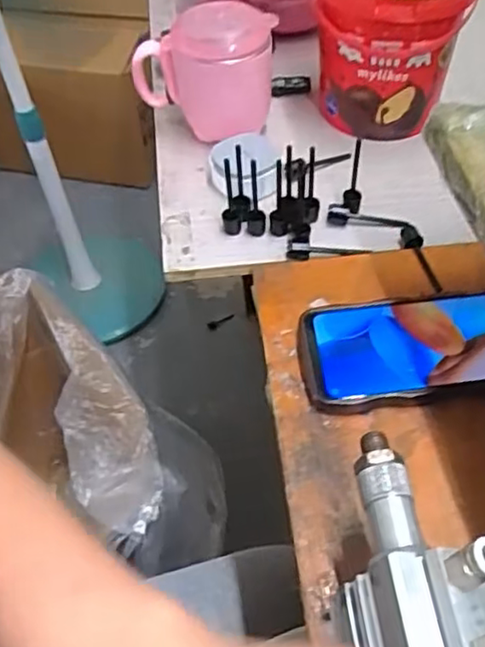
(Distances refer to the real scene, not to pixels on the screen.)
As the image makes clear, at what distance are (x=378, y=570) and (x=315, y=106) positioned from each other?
47.4 cm

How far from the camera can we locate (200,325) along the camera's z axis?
138.7cm

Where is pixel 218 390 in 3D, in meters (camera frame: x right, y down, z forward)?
(-0.043, 0.133, 1.264)

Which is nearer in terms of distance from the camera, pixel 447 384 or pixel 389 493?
pixel 389 493

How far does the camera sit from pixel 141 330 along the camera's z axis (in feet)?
4.519

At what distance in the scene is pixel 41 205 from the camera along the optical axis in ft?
5.094

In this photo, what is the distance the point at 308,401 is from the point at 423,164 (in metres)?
0.261

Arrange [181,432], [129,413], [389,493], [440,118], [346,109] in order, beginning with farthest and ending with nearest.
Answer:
1. [181,432]
2. [129,413]
3. [346,109]
4. [440,118]
5. [389,493]

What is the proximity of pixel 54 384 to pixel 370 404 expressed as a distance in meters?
0.684

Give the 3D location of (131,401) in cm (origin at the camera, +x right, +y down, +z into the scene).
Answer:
(-12.0, 8.7, 73.0)

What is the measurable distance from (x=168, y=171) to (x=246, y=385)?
0.731 meters

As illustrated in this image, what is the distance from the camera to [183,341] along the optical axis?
4.499 ft

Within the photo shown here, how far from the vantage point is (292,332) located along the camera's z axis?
43.5 cm

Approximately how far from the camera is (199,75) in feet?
1.736

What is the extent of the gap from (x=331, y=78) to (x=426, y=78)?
0.081 m

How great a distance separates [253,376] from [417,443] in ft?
2.883

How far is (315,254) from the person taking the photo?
1.593 ft

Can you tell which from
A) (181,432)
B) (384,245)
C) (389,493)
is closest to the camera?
(389,493)

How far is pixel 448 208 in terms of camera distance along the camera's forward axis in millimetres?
532

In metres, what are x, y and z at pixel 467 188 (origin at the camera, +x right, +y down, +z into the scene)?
(0.116, -0.069, 0.329)

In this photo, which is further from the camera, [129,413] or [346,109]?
[129,413]

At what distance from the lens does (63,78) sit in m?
1.467

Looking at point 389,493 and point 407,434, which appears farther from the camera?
point 407,434
